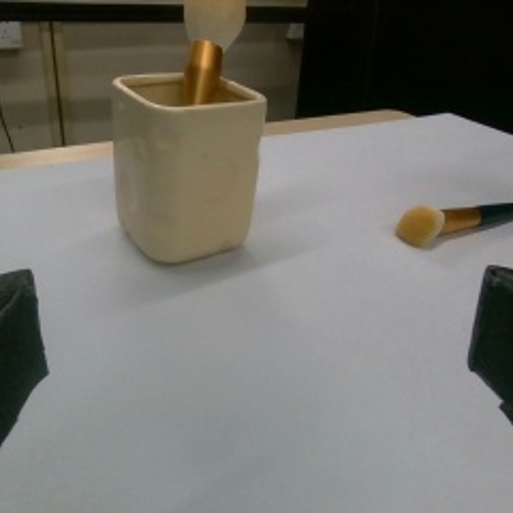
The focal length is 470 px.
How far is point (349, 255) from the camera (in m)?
0.346
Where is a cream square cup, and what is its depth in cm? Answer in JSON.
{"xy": [184, 144], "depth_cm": 26.5}
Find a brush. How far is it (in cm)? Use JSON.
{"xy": [424, 223], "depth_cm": 35.8}
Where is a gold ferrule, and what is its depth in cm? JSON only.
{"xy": [204, 58], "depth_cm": 30.7}
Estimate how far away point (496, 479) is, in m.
0.199
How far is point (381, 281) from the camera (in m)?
0.320
